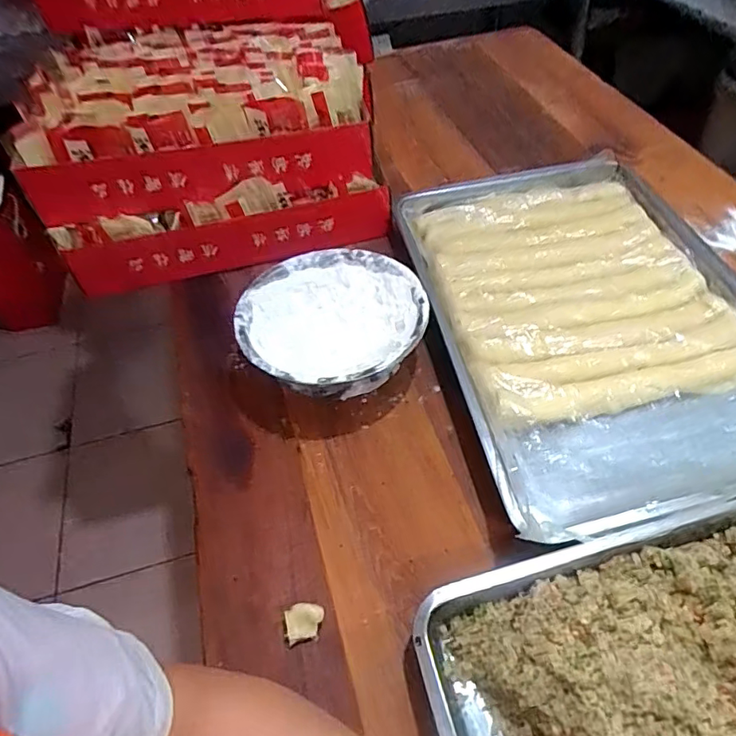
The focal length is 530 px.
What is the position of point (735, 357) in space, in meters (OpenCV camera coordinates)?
(0.434, -0.012, 0.601)

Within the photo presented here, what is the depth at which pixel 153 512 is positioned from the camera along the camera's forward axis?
1279mm

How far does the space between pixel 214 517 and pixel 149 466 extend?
943mm

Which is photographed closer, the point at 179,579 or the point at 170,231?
the point at 170,231

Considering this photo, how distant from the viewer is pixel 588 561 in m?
0.46

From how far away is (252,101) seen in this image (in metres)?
0.76

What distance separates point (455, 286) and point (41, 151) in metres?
0.56

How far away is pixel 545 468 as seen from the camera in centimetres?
53.0

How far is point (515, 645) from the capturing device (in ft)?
1.36

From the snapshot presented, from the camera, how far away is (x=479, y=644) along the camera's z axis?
43.0cm

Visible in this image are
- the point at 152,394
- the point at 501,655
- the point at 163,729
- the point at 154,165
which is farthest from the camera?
the point at 152,394

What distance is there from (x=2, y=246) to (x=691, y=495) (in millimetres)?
1791

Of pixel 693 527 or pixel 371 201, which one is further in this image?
pixel 371 201

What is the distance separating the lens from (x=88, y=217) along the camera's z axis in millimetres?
780

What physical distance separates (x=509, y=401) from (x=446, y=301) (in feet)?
0.57

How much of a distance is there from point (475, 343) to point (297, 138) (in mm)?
398

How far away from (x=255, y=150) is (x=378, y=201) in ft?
0.61

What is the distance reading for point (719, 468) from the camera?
0.51m

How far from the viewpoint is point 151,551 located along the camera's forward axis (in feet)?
4.04

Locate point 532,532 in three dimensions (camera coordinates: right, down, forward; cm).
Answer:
(14.4, 14.4, 44.7)

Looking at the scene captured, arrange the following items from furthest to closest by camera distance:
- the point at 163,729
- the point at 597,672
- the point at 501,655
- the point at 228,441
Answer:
1. the point at 228,441
2. the point at 501,655
3. the point at 597,672
4. the point at 163,729

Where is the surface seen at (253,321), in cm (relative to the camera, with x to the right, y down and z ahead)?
(-13.9, -5.5, 66.9)

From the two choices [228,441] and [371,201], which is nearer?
[228,441]
